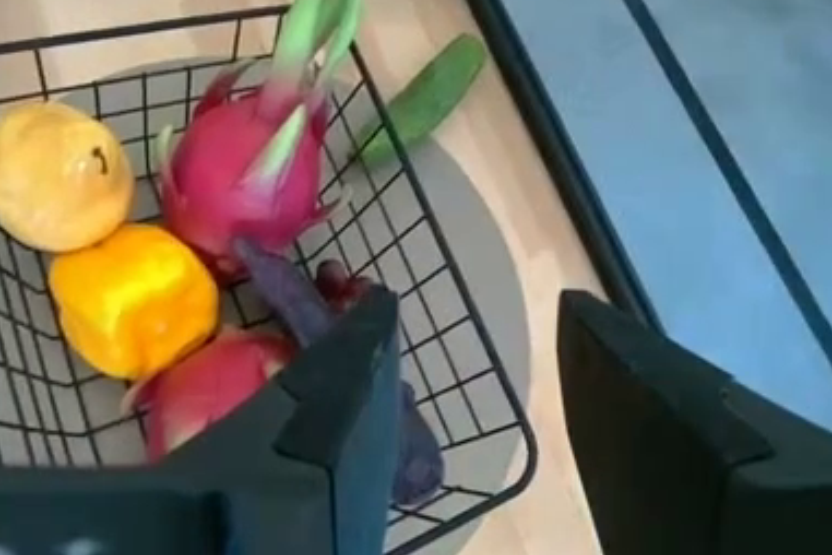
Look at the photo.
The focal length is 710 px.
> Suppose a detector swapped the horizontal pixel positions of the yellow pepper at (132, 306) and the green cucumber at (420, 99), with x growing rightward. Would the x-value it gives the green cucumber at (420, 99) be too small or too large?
Too small
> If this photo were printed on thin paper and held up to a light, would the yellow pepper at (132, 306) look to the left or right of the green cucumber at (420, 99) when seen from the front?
Left
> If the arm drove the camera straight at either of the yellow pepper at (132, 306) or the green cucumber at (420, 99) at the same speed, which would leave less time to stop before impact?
The yellow pepper
